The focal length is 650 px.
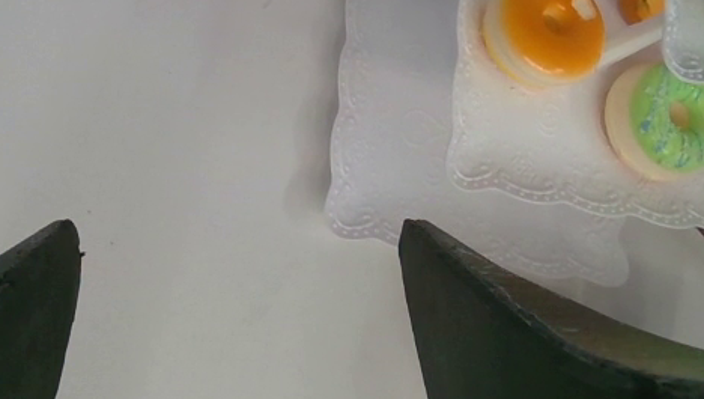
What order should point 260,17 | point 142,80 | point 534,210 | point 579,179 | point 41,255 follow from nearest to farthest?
point 41,255, point 579,179, point 142,80, point 260,17, point 534,210

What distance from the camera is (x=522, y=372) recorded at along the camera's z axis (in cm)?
9.1

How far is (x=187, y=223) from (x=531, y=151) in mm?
222

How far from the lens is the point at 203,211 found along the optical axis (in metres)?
0.438

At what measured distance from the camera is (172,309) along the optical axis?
16.54 inches

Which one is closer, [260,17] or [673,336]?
[260,17]

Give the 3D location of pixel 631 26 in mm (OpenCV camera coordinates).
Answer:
(151, -96, 378)

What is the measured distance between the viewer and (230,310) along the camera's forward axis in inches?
17.12

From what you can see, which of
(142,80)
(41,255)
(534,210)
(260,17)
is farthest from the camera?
(534,210)

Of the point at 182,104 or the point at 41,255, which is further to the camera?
the point at 182,104

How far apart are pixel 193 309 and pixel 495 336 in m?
0.353

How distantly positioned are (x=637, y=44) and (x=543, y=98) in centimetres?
5.4

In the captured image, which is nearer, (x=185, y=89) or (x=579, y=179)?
(x=579, y=179)

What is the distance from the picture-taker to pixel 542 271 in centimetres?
52.3

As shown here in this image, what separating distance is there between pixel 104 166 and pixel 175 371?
0.470ft

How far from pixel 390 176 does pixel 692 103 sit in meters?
0.191

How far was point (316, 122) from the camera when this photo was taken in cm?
47.8

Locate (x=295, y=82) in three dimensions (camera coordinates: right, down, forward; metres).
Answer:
(-0.043, -0.087, 0.477)

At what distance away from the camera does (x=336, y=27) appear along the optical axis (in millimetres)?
496

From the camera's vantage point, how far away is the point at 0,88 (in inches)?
15.66

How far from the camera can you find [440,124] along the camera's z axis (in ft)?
1.682

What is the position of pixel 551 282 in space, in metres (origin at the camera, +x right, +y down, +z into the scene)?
(0.149, 0.062, 0.530)

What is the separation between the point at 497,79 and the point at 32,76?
298mm
